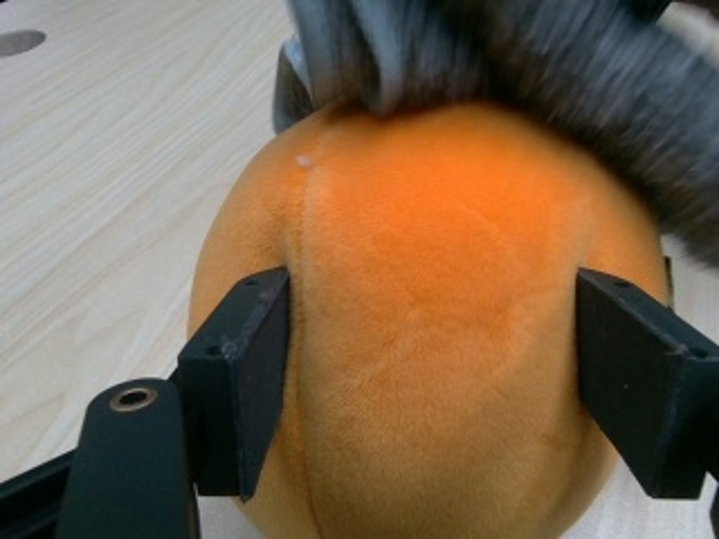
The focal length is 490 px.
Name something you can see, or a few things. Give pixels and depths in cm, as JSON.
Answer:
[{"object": "orange plush ball", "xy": [439, 326], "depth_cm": 8.2}]

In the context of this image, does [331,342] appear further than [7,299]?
No

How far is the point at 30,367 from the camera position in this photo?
0.618 feet

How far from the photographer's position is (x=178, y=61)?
1.150 feet

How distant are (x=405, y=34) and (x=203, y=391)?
3.27 inches

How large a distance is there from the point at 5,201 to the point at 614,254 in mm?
284

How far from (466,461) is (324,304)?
0.116 feet

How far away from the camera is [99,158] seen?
27.7cm

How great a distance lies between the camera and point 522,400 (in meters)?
0.082

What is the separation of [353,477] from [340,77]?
0.082 metres

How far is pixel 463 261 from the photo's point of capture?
83mm

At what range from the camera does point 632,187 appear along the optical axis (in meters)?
0.103

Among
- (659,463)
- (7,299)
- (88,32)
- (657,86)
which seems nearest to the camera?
(659,463)

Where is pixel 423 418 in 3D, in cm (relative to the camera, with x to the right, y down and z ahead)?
(1.1, 2.5, 8.0)

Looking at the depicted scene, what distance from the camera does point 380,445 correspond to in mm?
80

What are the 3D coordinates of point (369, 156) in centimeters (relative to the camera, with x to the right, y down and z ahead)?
(0.2, -2.4, 10.4)

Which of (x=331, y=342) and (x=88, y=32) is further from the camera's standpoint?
(x=88, y=32)

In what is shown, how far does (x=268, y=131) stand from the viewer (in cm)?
28.4
